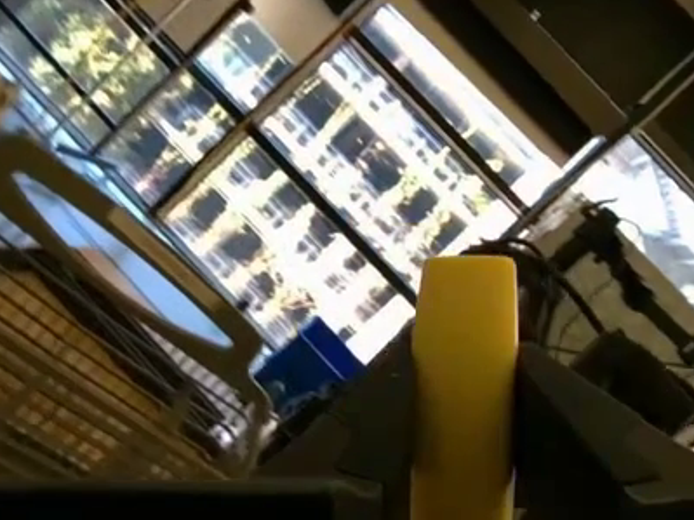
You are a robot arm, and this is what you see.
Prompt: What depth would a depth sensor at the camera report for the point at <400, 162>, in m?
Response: 3.36 metres

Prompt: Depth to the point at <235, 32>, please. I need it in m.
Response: 3.35 metres

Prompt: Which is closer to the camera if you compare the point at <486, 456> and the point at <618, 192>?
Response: The point at <486, 456>

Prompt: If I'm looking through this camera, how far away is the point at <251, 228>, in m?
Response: 3.46 metres

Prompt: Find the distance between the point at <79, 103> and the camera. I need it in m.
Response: 3.36 metres

